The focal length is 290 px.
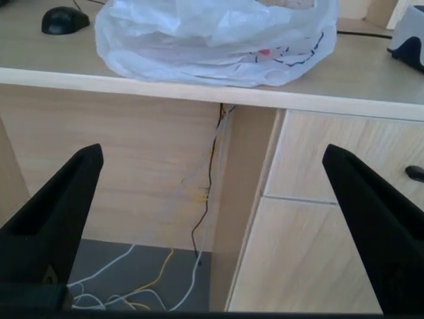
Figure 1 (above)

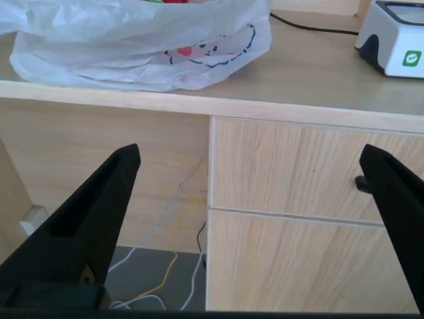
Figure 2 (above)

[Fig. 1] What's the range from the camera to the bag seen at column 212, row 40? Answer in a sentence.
The image puts the bag seen at column 212, row 40 at a depth of 25.4 cm.
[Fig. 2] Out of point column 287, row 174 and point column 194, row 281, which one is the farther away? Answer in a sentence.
Of point column 287, row 174 and point column 194, row 281, the one sitting further away is point column 194, row 281.
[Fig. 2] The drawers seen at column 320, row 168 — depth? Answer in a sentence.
The distance from the camera to the drawers seen at column 320, row 168 is 29.0 cm.
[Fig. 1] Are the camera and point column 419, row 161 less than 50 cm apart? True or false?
true
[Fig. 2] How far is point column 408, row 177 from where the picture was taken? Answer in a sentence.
The z-distance from the camera to point column 408, row 177 is 10.2 cm.
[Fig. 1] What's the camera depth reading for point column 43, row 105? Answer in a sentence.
From where the picture was taken, point column 43, row 105 is about 79.7 cm away.
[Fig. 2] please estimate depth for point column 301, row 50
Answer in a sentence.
Point column 301, row 50 has a depth from the camera of 37.6 cm.
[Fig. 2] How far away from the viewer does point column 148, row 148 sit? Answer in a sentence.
The depth at point column 148, row 148 is 85.4 cm.
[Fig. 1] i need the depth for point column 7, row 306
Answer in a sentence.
Relative to the camera, point column 7, row 306 sits at a depth of 5.7 cm.
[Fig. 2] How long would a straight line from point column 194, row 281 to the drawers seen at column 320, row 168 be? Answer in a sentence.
Measured point to point, point column 194, row 281 and the drawers seen at column 320, row 168 are 88.2 cm apart.
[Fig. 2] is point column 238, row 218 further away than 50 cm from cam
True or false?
false
